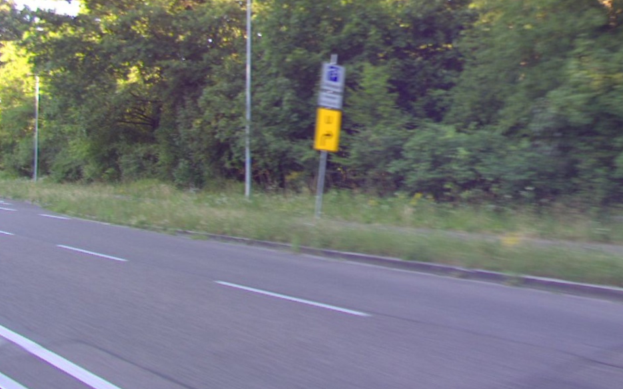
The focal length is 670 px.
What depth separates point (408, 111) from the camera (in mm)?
25019

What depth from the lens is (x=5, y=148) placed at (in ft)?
243

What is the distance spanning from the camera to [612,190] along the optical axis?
1453cm

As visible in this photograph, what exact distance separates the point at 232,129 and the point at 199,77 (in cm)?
817

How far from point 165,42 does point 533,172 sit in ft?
66.4

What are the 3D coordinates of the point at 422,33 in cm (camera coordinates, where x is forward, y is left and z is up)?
(2594, -443, 624)

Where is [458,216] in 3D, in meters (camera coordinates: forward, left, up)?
(17.02, -3.82, -0.56)

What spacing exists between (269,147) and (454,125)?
7007mm

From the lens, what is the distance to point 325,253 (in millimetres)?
12899

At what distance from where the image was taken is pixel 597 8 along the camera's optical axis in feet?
62.4

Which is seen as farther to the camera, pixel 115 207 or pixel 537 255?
pixel 115 207

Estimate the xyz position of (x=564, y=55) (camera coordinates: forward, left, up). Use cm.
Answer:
(1717, -686, 366)

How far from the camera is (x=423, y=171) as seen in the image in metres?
18.6

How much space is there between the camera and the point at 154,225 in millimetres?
18875

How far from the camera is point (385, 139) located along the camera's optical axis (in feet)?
65.9

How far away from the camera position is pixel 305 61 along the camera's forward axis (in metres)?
24.1

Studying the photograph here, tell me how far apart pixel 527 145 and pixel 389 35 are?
10021 mm

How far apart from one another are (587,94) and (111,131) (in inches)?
1352

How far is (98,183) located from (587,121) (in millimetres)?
38307

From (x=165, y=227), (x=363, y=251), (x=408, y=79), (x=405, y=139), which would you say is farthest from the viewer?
(x=408, y=79)

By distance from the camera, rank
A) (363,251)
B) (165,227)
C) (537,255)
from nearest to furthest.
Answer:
1. (537,255)
2. (363,251)
3. (165,227)

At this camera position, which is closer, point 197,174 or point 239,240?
point 239,240

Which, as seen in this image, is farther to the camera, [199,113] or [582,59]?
[199,113]
